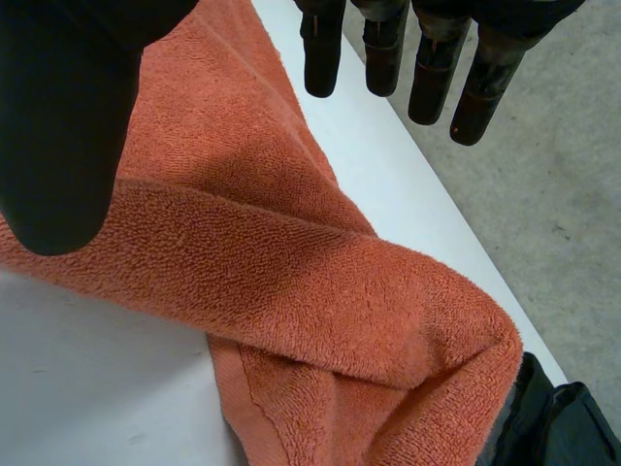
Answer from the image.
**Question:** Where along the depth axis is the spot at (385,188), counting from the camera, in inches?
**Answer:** 17.6 inches

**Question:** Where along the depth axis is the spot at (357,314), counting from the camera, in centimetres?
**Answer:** 20.6 centimetres

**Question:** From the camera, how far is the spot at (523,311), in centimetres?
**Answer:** 61.2 centimetres

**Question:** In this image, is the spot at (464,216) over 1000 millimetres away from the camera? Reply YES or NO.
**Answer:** NO

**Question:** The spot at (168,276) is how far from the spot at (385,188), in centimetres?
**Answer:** 33.8 centimetres

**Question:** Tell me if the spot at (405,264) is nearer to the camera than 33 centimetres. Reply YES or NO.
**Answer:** YES

